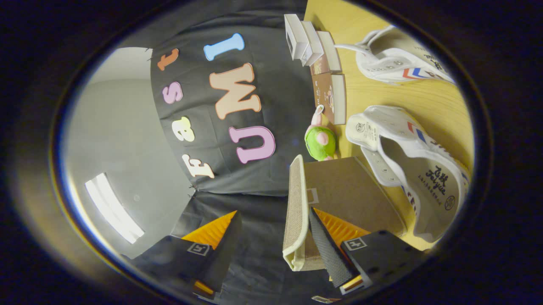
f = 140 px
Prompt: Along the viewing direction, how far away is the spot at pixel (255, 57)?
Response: 608 millimeters.

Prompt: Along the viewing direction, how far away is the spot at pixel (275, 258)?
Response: 631 millimeters.

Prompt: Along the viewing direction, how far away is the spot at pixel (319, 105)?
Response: 469 millimeters.

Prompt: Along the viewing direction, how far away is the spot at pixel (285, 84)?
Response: 701 millimeters.

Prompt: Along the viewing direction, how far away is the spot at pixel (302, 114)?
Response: 801 millimeters.

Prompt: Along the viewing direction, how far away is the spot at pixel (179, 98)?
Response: 810 millimeters.

